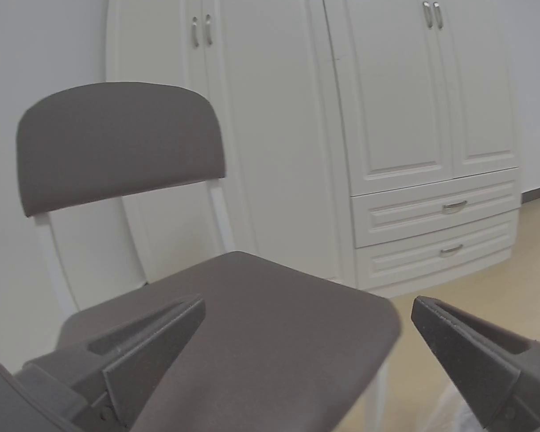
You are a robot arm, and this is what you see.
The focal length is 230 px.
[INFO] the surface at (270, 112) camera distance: 654 mm
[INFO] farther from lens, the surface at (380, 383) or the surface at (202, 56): the surface at (202, 56)
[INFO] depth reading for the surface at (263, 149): 688 mm
